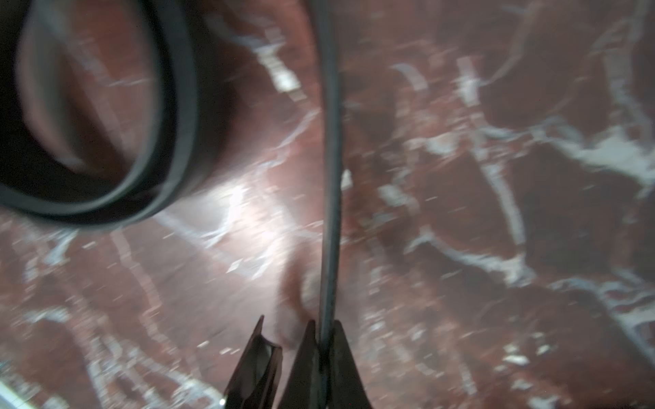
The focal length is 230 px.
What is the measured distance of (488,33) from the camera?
0.098m

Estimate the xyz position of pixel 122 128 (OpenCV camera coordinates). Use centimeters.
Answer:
(-10.6, -3.6, 12.2)

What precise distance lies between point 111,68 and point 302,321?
0.162 metres

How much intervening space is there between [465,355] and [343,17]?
0.180m

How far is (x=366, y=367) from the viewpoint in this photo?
0.144 meters

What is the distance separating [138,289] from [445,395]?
0.203 m

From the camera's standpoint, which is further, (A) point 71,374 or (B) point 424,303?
(A) point 71,374

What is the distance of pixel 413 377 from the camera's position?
142mm

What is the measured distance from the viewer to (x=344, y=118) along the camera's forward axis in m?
0.111

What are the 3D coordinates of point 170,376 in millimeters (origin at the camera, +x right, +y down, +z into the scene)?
(-106, 115, 161)

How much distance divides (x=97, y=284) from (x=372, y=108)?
0.195 metres

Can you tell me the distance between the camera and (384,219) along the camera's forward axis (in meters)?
0.121

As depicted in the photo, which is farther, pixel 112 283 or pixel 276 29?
pixel 112 283

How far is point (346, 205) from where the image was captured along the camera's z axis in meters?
0.121

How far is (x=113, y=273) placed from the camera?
0.145 meters

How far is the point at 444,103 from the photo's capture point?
105 millimetres

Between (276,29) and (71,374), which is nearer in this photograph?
(276,29)

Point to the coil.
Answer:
(169,142)
